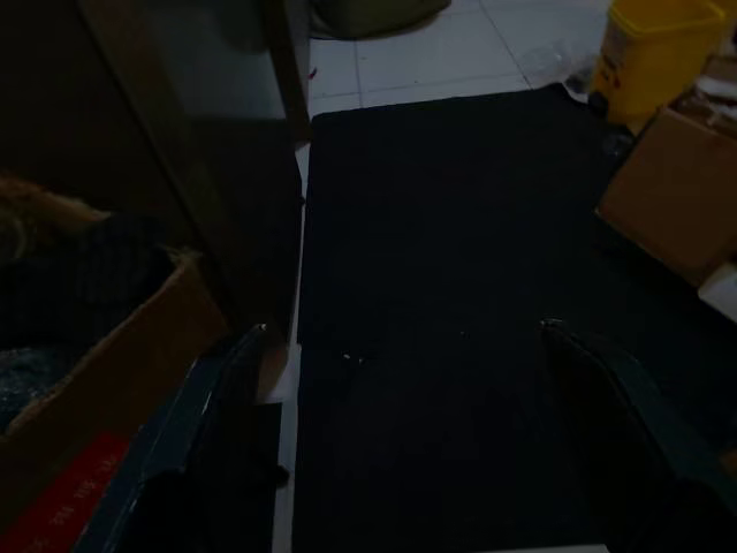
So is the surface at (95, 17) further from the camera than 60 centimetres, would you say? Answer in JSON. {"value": false}
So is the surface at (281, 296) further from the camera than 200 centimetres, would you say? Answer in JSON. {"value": false}
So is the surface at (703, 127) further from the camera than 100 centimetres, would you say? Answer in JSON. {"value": false}
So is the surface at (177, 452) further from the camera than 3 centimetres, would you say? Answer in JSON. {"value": true}
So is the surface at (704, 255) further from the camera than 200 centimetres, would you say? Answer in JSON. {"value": false}
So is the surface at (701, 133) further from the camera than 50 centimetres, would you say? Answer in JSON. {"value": true}
